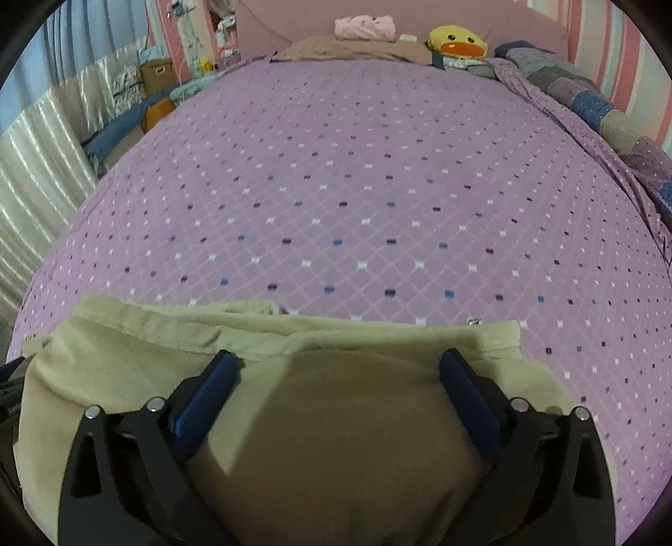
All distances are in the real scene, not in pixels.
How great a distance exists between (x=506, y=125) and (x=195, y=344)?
2.183 ft

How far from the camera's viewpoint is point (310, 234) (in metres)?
0.255

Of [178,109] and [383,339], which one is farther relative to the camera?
[178,109]

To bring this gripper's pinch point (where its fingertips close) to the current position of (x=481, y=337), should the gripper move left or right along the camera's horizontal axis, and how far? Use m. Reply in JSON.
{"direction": "right", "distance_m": 0.104}

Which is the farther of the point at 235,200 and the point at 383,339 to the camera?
the point at 235,200

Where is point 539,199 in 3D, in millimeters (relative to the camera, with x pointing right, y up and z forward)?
(297, 114, 275)

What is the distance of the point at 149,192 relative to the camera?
1.107 feet

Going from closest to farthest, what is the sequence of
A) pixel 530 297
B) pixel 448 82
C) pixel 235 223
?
pixel 530 297 < pixel 235 223 < pixel 448 82

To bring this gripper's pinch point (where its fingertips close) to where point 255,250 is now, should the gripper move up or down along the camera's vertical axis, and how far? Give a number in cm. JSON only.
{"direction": "up", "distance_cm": 6.4}

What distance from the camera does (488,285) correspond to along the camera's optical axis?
21.0 cm

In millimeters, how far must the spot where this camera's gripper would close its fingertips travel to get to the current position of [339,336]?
35

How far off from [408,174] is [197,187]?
29.4cm

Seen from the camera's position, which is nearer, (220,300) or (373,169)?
(220,300)

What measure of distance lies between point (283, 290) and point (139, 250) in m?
0.220

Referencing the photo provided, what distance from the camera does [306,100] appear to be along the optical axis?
0.474 meters

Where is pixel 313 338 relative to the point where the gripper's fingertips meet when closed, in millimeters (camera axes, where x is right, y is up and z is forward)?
(-15, -2, 34)

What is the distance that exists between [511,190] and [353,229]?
0.240m

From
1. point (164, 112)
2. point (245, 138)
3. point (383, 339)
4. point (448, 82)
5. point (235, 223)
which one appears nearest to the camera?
point (383, 339)

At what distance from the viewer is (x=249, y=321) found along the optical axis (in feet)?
0.578

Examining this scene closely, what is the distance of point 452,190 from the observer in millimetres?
282

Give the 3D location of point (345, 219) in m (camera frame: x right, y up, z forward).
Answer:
(0.011, 0.061, 0.264)

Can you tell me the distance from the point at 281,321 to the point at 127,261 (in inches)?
10.04

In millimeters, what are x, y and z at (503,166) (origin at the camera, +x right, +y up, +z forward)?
(267, 176, 316)

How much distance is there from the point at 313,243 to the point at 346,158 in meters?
0.155

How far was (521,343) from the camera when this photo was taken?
177 mm

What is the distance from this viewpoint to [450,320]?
19.7cm

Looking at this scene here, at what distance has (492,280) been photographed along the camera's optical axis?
213 mm
